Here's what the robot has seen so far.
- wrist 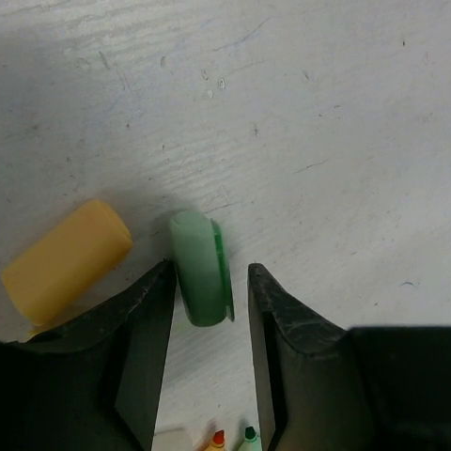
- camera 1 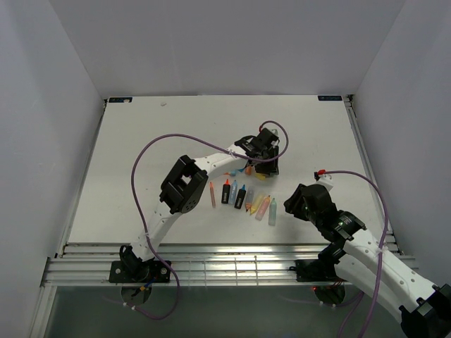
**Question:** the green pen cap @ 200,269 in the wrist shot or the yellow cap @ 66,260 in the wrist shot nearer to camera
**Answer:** Should be the yellow cap.

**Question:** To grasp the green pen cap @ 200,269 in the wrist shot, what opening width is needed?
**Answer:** About 2.0 centimeters.

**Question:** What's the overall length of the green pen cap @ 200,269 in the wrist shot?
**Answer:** I'd say 4.8 centimeters.

